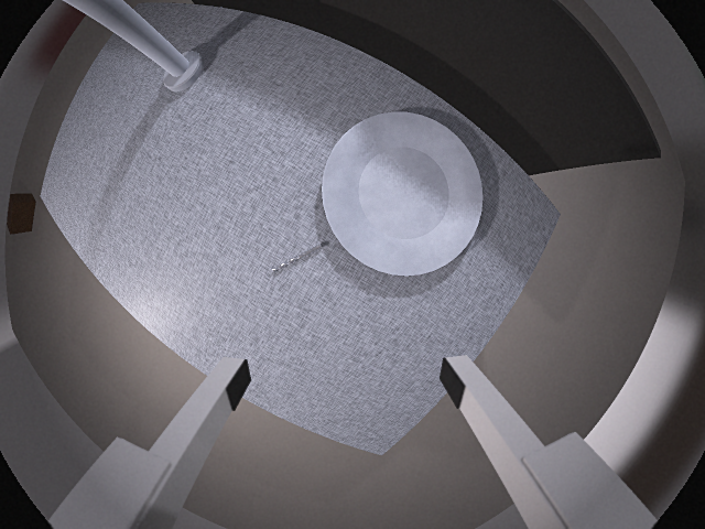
* **point [404, 40] depth (from camera):** 0.380 m
* **farther one between point [508, 198] and point [376, 117]:** point [508, 198]
* **the plate at [402, 193] distance from viewpoint:** 0.361 m
